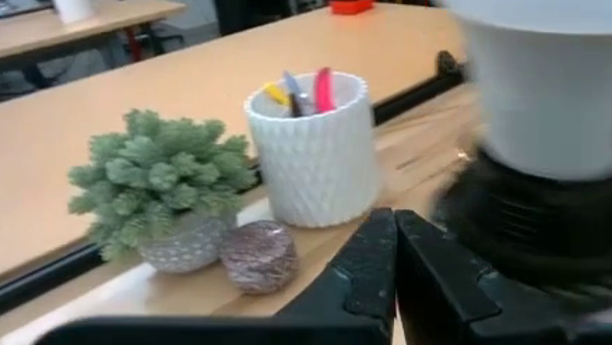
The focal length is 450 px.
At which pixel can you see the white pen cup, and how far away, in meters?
[310, 150], 0.407 meters

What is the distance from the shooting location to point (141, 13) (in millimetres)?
2122

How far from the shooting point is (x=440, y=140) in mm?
581

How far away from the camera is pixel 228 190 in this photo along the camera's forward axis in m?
0.40

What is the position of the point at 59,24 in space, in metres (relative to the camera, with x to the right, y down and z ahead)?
(-1.126, -0.681, 2.117)

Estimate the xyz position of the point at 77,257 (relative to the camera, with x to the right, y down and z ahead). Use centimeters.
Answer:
(-21.9, 8.1, 45.3)

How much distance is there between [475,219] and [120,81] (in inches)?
42.70

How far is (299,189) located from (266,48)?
2.629 feet

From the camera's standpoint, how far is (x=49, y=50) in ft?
6.05

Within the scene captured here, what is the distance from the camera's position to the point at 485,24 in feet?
0.23

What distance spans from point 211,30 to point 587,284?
389.9cm

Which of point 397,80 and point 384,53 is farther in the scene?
point 384,53

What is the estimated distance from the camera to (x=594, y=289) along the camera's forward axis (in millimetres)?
91

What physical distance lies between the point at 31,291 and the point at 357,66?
0.67 metres

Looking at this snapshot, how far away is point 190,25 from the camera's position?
11.978 ft

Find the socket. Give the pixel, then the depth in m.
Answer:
[545, 226], 0.091 m

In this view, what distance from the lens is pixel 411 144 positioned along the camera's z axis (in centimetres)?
58.1

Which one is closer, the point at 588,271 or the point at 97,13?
the point at 588,271

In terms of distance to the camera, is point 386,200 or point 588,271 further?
point 386,200
